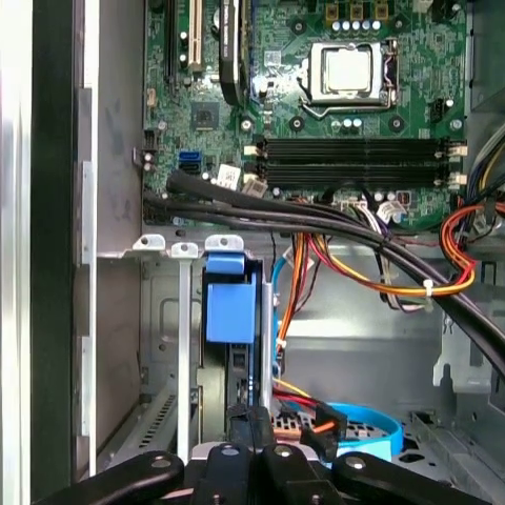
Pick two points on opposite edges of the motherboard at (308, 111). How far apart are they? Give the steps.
Physical size ≈ 24.7 cm
Endpoints: (144, 108), (464, 115)
Size in pixels = √((464 - 144)² + (115 - 108)²) = 320 px
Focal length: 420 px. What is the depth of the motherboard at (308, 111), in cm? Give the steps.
Distance from the camera = focal length · physical size / size in pixels = 420 · 24.7 / 320 = 32.4 cm
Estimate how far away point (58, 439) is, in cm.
17.8
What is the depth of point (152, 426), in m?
0.268
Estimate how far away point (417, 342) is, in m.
0.335
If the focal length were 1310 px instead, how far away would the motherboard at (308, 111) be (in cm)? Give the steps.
Distance from the camera = focal length · physical size / size in pixels = 1310 · 24.7 / 320 = 101.1 cm
